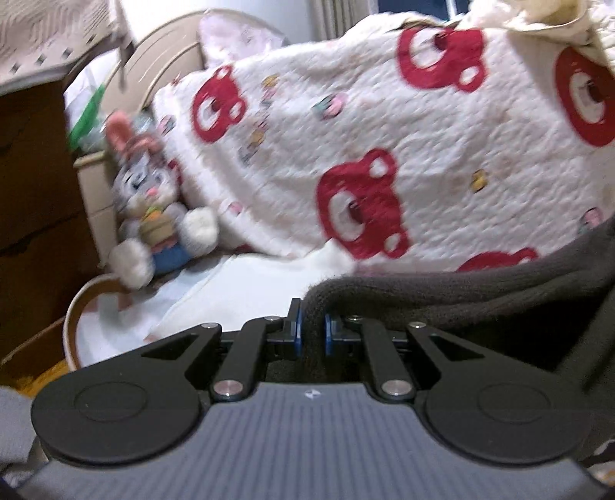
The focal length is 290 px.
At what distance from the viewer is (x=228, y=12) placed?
3.800 feet

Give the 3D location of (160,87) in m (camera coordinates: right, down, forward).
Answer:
(-0.642, -0.657, 0.981)

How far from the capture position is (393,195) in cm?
57.9

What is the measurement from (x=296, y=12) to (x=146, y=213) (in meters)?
2.115

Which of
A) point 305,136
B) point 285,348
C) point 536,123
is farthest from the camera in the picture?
point 305,136

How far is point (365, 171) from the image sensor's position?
0.592 meters

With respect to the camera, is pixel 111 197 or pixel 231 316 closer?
pixel 231 316

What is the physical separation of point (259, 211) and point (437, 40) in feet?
2.016

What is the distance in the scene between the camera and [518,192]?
461 mm

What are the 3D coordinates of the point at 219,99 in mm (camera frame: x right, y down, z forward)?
(-263, -408, 733)

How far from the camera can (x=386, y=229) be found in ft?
2.012

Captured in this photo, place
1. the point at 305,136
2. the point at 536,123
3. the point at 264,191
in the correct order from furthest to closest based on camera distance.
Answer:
the point at 264,191 → the point at 305,136 → the point at 536,123

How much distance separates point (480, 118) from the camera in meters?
0.455

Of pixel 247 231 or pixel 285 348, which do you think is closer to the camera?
pixel 285 348

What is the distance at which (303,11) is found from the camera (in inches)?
72.39

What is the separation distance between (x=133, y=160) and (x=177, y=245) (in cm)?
26.4

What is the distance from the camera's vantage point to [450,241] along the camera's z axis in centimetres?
56.0

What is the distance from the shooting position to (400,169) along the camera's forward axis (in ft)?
1.824

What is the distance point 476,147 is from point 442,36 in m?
0.269

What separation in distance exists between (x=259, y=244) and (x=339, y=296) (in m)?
0.652

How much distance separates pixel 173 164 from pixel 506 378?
897 mm

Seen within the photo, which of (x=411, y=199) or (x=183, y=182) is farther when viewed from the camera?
(x=183, y=182)

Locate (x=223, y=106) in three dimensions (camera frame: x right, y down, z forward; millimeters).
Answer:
(-244, -380, 725)
